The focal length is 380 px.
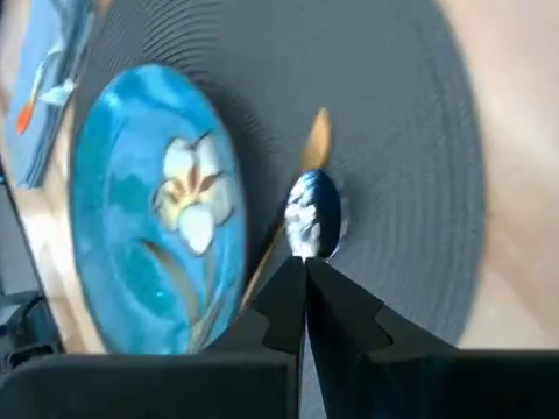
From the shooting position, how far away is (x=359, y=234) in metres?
0.179

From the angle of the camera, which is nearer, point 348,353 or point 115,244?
point 348,353

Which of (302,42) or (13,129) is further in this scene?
(13,129)

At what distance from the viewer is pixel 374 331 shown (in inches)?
2.53

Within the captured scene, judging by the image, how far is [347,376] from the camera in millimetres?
68

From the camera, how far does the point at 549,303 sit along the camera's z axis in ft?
0.441

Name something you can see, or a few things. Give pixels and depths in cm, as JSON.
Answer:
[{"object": "spoon", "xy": [312, 218], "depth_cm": 17.2}]

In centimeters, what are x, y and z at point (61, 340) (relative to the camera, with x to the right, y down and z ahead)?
(-24.2, 14.5, 41.0)

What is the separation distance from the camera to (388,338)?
0.202ft

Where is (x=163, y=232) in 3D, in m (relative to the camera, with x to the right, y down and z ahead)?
(-0.081, 0.016, 0.262)

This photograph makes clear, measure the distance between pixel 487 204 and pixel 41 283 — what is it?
0.476m

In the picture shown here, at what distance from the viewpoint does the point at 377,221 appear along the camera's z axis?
6.81 inches

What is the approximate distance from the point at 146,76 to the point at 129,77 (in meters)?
0.018

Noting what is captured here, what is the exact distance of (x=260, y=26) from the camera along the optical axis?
0.210 m

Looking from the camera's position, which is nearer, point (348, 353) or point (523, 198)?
point (348, 353)

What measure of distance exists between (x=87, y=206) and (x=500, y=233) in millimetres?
291

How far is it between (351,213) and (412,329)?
0.119 metres

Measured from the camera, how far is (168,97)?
0.237 m
